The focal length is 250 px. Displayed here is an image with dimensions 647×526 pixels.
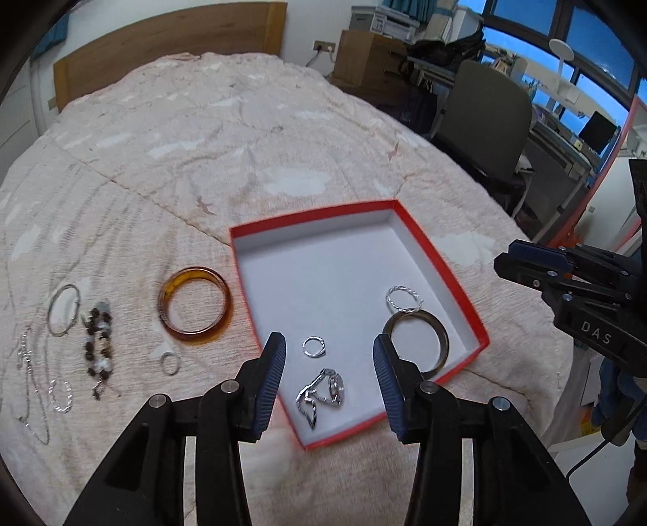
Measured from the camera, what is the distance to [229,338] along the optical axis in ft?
0.660

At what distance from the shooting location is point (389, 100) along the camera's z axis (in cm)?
138.4

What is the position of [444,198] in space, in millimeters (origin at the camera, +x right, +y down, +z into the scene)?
(196, -131, 377)

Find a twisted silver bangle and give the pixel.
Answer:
(403, 298)

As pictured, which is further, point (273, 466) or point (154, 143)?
point (154, 143)

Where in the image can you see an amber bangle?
(195, 306)

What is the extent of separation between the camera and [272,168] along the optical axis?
1.153 feet

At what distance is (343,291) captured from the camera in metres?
0.253

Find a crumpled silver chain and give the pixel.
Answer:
[322,391]

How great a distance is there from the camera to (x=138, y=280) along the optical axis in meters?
0.205

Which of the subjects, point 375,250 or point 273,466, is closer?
point 273,466

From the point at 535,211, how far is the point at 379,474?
62.06 inches

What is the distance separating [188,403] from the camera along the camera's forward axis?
69mm

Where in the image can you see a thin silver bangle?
(64, 310)

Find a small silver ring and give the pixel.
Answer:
(314, 347)

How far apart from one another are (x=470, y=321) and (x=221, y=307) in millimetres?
249

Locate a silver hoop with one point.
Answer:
(62, 395)

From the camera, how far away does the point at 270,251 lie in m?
0.260

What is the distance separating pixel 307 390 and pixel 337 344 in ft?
0.171

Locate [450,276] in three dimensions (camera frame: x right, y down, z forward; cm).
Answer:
(13.0, 0.0, 24.4)

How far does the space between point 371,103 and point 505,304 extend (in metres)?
1.650

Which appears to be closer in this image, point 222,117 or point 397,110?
point 222,117

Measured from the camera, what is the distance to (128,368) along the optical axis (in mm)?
159
